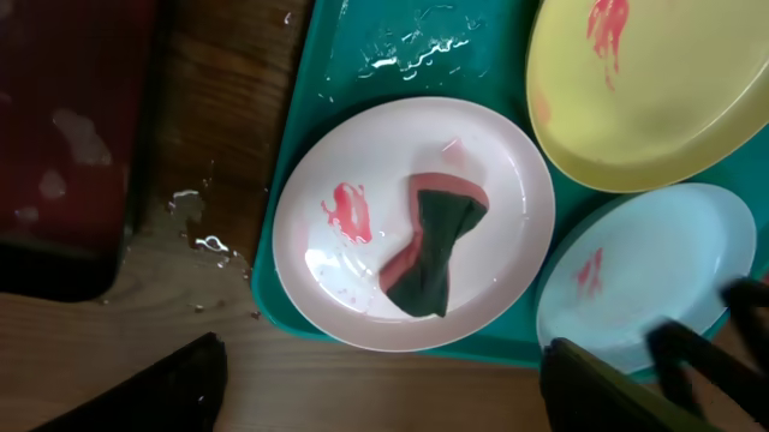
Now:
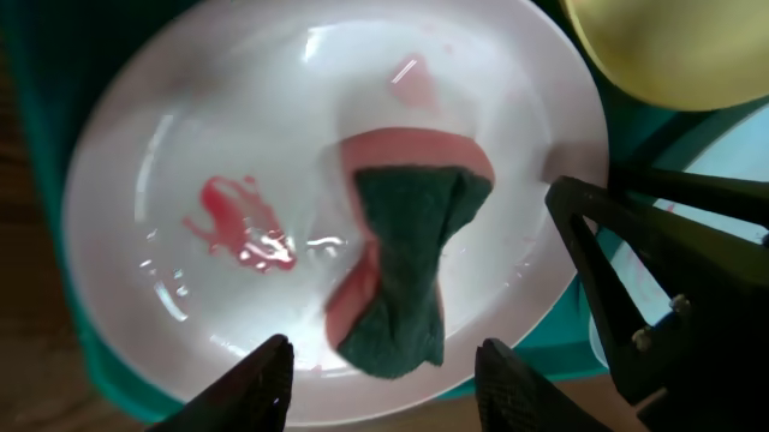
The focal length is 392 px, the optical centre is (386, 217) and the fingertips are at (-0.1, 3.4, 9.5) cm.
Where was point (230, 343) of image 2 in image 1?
[323, 284]
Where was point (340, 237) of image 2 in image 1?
[400, 228]
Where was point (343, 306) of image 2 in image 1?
[392, 270]
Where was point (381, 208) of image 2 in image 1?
[429, 211]
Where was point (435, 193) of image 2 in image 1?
[457, 208]
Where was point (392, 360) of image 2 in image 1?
[418, 303]
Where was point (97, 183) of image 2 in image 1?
[299, 176]
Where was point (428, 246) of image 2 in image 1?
[449, 236]
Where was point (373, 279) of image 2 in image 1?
[415, 254]
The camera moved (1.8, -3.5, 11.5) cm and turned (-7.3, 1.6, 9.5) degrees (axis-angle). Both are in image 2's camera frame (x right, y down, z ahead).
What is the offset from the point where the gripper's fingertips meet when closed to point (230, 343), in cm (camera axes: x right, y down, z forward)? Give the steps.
Match in image 1: (323, 284)
Lens distortion: small
Without the rotation = (323, 284) rotated by (7.3, -1.6, -9.5) degrees = (321, 244)
Shift in y = 244 - 343 = -99 px
Pixels from centre = 244 - 217 = 27 px
Depth = (focal length * move down - pixels from centre * move ahead) / shift = (392 * (-3.5) - 27 * 11.5) / (-99) = (-1372 - 310.5) / (-99) = -1682.5 / (-99) = 17.0 cm
Right of the camera = (x - centre x) * depth / focal length = (230 - 386) * 17.0 / 392 = -6.8 cm
Down from the camera = (y - centre y) * depth / focal length = (343 - 217) * 17.0 / 392 = 5.5 cm
From the fingertips = (right, down, depth) - fingertips = (-6.8, 5.5, 17.0) - (-0.1, 3.4, 9.5) = (-6.7, 2.1, 7.5) cm
Between the fingers? no
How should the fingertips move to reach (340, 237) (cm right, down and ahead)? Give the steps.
Match in image 1: (400, 228)
Lens distortion: small
Without the rotation = (400, 228) rotated by (7.3, -1.6, -9.5) degrees = (387, 177)
Shift in y = 177 - 237 = -60 px
Pixels from centre = 177 - 217 = -40 px
Depth = (focal length * move down - pixels from centre * move ahead) / shift = (392 * (-3.5) - (-40) * 11.5) / (-60) = (-1372 - (-460)) / (-60) = -912 / (-60) = 15.2 cm
Right of the camera = (x - centre x) * depth / focal length = (340 - 386) * 15.2 / 392 = -1.8 cm
Down from the camera = (y - centre y) * depth / focal length = (237 - 217) * 15.2 / 392 = 0.8 cm
From the fingertips = (right, down, depth) - fingertips = (-1.8, 0.8, 15.2) - (-0.1, 3.4, 9.5) = (-1.7, -2.6, 5.7) cm
Between the fingers? no
